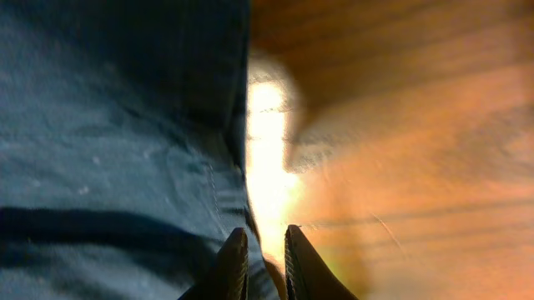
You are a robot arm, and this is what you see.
Operator: Please give the three-axis offset from the jaws to the navy fabric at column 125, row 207. In meters, please. Leave out the unit. Positive means right and down and forward.
Robot: (-0.059, -0.001, +0.021)
